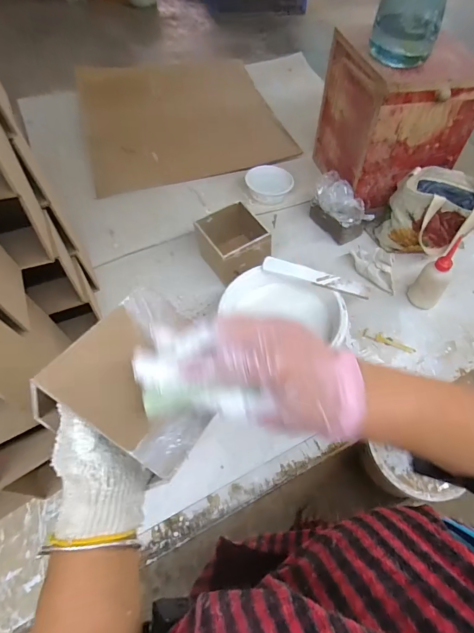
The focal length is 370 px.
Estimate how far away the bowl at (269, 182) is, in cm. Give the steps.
Edge pixels: (245, 183), (294, 183)
Physical size parallel to the image plane: about 11.9 cm
Size in pixels = 294 - 245 = 49 px
Distance from the camera = focal length * physical size / size in pixels = 370 * 11.9 / 49 = 89.9 cm
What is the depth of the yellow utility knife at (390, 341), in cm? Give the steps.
Edge pixels: (362, 332), (415, 350)
Physical size parallel to the image plane: about 10.9 cm
Size in pixels = sqrt((415 - 362)^2 + (350 - 332)^2) = 56 px
Distance from the camera = focal length * physical size / size in pixels = 370 * 10.9 / 56 = 72.0 cm
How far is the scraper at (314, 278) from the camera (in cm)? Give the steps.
Edge pixels: (263, 262), (368, 291)
Physical size parallel to the image plane: about 19.9 cm
Size in pixels = sqrt((368 - 263)^2 + (291 - 262)^2) = 109 px
Distance from the camera = focal length * physical size / size in pixels = 370 * 19.9 / 109 = 67.6 cm
